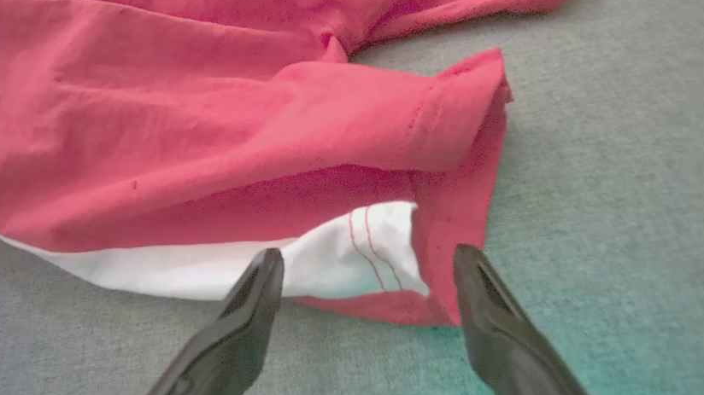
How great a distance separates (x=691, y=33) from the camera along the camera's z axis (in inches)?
6.38

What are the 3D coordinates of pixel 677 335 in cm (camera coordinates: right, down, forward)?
(8.0, 3.4, 9.8)

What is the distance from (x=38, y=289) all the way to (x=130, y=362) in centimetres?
6.4

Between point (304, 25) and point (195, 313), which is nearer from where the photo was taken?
point (195, 313)

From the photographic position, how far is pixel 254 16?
0.201 metres

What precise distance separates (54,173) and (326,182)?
0.332ft

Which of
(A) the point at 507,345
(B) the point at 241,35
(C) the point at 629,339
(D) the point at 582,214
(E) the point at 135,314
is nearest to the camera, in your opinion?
(A) the point at 507,345

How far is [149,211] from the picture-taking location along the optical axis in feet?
0.476

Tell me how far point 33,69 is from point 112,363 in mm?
120

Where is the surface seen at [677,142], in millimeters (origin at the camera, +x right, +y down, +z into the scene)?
(104, -18, 131)

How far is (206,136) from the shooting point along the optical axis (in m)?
0.160

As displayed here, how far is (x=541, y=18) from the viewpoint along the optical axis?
194 millimetres

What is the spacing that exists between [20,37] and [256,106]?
0.103m

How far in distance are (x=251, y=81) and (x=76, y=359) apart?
123 mm

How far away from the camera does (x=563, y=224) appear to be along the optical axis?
0.406 ft

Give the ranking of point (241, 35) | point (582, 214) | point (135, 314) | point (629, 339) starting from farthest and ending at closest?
point (241, 35) > point (135, 314) > point (582, 214) > point (629, 339)

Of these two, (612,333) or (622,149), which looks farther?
(622,149)

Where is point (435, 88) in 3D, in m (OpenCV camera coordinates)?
(0.025, -0.033, 0.130)

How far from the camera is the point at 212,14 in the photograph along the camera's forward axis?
0.665ft

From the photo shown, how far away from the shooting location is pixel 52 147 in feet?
0.509

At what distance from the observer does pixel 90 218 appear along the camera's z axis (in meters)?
0.146

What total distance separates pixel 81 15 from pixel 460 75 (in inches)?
6.10

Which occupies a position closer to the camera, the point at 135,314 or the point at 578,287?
the point at 578,287
